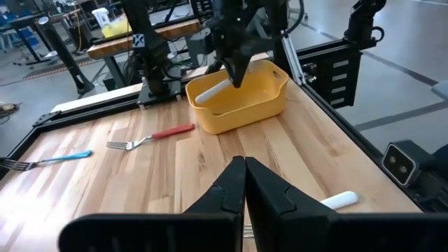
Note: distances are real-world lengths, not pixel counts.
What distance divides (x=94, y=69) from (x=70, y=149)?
12.973 feet

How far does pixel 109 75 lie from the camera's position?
7.060ft

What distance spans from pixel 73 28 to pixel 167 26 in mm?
4880

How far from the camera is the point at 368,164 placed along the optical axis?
1.126 ft

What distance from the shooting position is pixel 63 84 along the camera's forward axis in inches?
149.99

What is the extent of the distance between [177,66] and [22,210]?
520mm

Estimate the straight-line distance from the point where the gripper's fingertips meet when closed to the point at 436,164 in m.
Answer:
0.281

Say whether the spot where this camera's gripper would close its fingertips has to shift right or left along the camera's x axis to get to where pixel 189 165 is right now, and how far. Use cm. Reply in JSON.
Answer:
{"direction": "left", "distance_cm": 7.7}

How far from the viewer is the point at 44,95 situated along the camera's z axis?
11.719ft

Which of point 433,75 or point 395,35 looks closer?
point 433,75

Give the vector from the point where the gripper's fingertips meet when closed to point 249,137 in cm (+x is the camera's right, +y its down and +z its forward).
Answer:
(3.7, 0.1, 34.0)

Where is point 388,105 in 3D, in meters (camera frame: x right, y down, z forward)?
(1.312, -0.181, 1.803)

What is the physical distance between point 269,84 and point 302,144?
0.642 feet

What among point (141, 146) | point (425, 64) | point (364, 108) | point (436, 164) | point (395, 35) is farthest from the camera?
point (395, 35)

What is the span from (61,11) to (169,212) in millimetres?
6200

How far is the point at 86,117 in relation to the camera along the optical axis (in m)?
0.653

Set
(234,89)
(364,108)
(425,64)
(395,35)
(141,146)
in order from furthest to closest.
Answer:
1. (395,35)
2. (425,64)
3. (364,108)
4. (234,89)
5. (141,146)

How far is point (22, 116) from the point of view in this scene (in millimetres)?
3075

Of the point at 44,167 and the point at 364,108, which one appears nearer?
the point at 44,167

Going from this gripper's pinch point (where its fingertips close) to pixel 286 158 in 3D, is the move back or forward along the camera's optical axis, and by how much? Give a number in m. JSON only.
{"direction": "forward", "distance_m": 0.278}

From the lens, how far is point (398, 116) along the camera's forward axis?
5.529 feet

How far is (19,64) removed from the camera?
202.89 inches

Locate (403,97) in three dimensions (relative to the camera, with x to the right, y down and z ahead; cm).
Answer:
(146.9, -25.5, 185.1)

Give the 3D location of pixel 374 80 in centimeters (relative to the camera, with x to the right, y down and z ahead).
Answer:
(141.8, -45.3, 213.4)

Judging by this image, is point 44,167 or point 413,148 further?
point 44,167

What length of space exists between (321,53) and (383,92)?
1.728m

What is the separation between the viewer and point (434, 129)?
4.955 ft
